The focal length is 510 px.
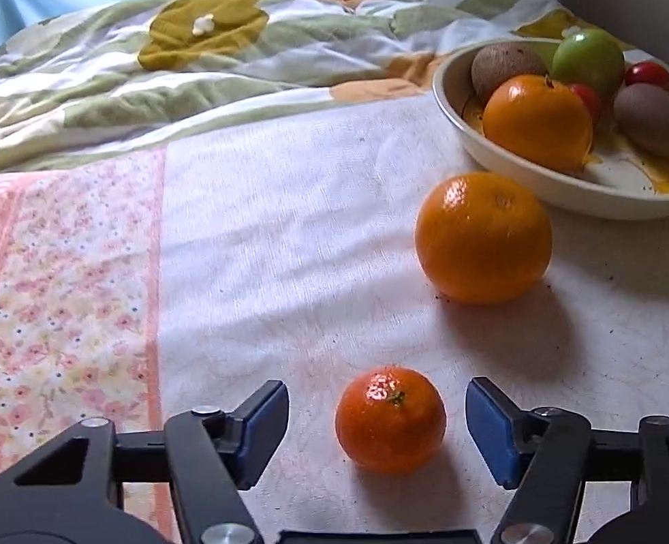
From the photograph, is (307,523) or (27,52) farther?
(27,52)

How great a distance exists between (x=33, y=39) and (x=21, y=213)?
1040 millimetres

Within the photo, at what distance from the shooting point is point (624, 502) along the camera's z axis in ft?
0.48

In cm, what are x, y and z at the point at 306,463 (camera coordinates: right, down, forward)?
(-1.1, 7.0, 17.7)

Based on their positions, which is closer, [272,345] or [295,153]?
[272,345]

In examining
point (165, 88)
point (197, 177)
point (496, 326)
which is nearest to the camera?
point (496, 326)

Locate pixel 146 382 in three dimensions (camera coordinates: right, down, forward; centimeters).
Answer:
(-8.2, 4.7, 20.6)

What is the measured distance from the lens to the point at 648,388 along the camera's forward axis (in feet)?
0.60

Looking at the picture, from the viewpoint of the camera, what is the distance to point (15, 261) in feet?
0.87

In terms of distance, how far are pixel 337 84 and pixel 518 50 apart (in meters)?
0.51

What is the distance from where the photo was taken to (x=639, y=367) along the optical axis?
189 mm

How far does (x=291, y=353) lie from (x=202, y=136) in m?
0.20

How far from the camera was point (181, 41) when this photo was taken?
2.836 feet

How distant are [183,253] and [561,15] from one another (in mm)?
959

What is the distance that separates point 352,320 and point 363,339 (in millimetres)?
12

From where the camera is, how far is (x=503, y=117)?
0.813ft

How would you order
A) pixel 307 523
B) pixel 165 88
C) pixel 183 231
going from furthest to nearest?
pixel 165 88 > pixel 183 231 > pixel 307 523

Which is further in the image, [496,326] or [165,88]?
[165,88]

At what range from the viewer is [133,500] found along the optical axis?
167mm

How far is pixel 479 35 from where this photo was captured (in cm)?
77.6

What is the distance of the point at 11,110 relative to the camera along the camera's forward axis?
0.79 meters

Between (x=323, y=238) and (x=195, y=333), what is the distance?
3.16 inches

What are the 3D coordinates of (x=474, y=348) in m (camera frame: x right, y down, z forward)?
(0.058, 0.032, 0.205)
